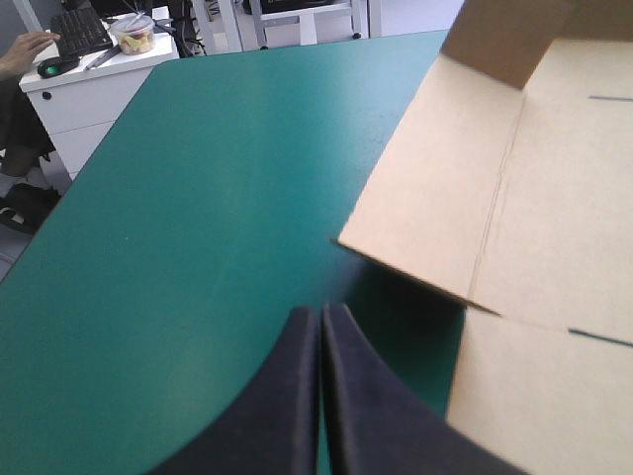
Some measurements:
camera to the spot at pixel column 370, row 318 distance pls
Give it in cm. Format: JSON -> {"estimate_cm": 33.2}
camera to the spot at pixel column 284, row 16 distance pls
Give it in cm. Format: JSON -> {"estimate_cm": 221.3}
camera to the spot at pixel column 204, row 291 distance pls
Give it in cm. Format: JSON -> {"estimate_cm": 37.1}
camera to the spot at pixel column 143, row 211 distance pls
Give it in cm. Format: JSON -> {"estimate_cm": 46.3}
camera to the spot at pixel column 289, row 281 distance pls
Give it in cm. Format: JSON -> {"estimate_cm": 36.8}
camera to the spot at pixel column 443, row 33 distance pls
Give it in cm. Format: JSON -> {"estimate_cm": 71.7}
